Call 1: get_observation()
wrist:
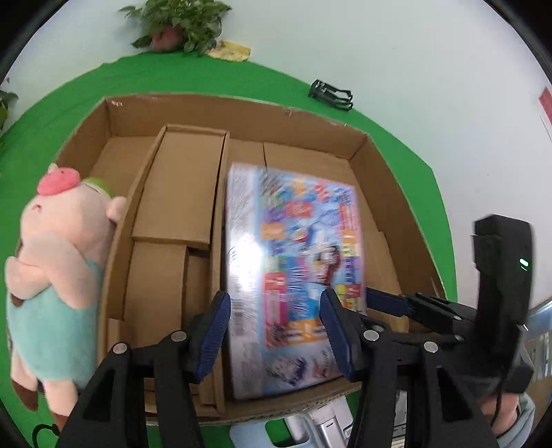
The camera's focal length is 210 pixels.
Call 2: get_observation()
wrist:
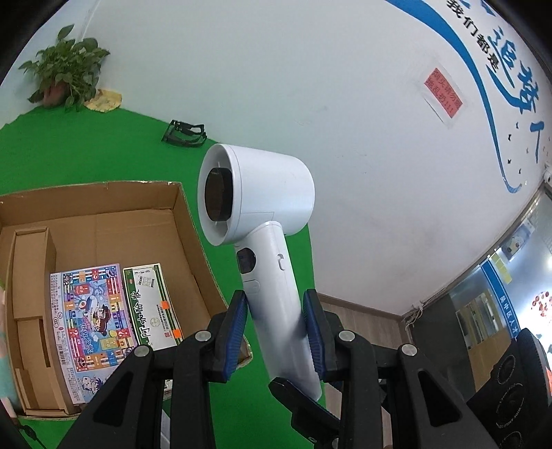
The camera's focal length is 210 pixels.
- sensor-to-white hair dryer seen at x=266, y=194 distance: 108 mm
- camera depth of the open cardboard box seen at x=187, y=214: 355 mm
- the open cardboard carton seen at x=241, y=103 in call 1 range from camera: 263 mm
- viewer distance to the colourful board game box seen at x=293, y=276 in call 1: 154 mm
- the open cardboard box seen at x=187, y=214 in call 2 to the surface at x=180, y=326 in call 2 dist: 194 mm
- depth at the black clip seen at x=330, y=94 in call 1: 579 mm
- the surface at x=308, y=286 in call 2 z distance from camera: 485 mm
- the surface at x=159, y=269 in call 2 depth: 301 mm
